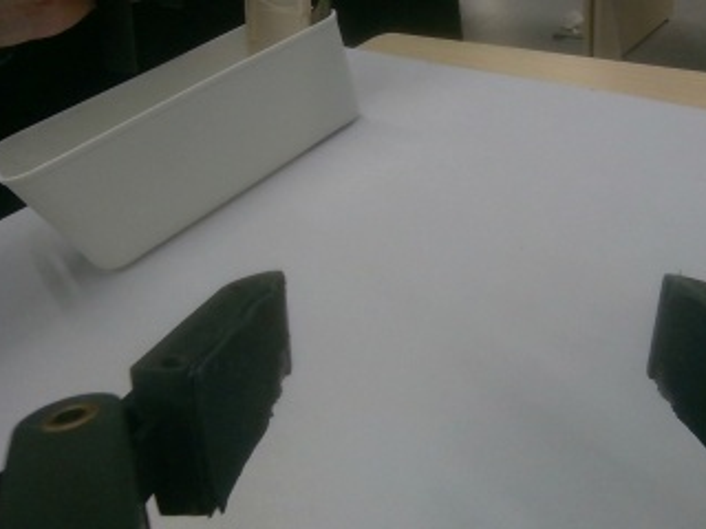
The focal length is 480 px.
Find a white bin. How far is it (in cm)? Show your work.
Position in the image: (177, 131)
Edges: (41, 215), (341, 45)
Size in the image = √((341 - 41)² + (215 - 45)²) = 345 px
True size ≈ 26.0 cm
Depth = focal length · true size / size in the image = 480 · 26.0 / 345 = 36.2 cm
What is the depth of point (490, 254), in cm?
29.2
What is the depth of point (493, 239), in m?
0.302
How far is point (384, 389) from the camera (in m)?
0.242
